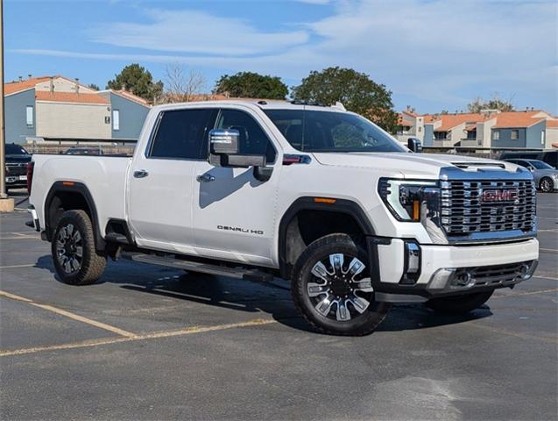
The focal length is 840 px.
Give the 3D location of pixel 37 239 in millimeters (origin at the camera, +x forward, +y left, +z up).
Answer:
(14977, 4304, -507)

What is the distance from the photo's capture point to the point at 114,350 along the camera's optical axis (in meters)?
6.75

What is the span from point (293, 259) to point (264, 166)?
2.93 ft

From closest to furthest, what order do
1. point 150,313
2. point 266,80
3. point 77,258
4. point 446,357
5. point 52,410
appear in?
point 52,410, point 446,357, point 150,313, point 77,258, point 266,80

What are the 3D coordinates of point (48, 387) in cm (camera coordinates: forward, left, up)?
(571, 156, -120)

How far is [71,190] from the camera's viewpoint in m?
9.87

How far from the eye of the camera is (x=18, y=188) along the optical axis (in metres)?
28.1

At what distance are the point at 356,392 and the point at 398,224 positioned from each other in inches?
62.5

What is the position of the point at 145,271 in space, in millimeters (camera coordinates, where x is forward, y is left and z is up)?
(11164, 1767, -808)

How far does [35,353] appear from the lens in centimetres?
662

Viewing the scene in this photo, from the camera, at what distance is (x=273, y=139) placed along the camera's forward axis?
7859mm

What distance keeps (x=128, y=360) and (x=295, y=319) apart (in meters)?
2.10

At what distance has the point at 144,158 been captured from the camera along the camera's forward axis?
29.7 ft

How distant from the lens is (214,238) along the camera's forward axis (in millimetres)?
8234

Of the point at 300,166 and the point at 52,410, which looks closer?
the point at 52,410

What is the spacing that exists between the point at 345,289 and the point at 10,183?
2188 centimetres

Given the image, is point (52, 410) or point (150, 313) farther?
point (150, 313)

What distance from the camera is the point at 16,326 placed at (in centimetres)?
760

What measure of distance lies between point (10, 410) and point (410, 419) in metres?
2.46

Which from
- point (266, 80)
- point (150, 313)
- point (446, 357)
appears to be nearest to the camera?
point (446, 357)

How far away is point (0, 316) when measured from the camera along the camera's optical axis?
805 centimetres

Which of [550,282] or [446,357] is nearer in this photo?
[446,357]

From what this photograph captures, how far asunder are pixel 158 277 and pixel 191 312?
7.89 feet
